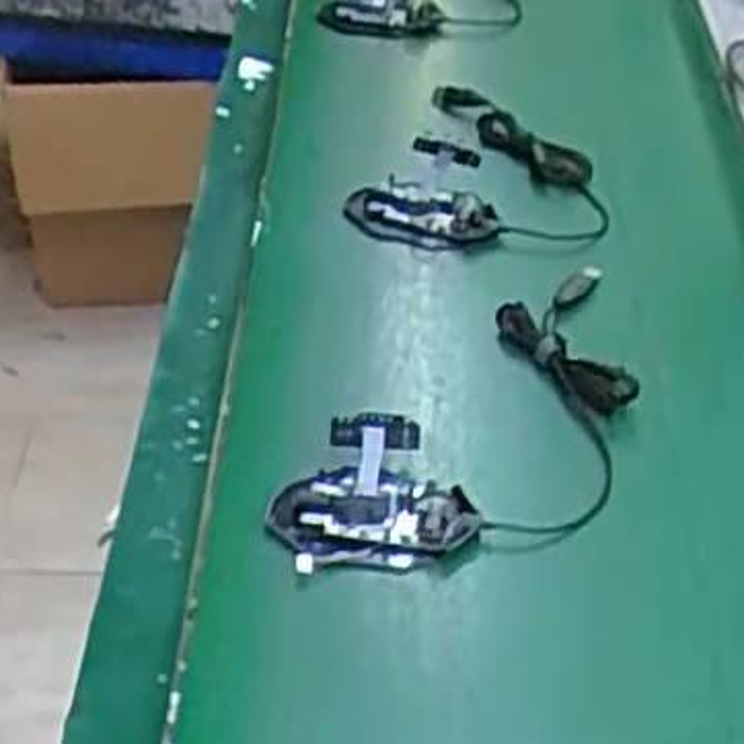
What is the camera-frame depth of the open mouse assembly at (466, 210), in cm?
103.5
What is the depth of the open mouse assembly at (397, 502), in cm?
81.0
